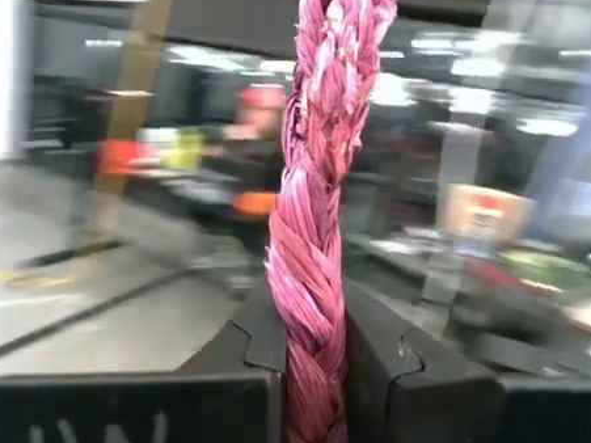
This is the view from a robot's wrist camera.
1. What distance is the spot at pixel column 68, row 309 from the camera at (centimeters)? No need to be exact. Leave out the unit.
237
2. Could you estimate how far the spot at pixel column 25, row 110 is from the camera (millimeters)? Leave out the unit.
3646
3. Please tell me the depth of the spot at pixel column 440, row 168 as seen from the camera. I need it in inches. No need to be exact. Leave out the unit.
91
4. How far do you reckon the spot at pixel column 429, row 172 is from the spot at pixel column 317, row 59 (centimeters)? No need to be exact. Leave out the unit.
237
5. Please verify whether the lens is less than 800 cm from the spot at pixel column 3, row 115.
Yes
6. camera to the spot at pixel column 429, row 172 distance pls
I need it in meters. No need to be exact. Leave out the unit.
2.33
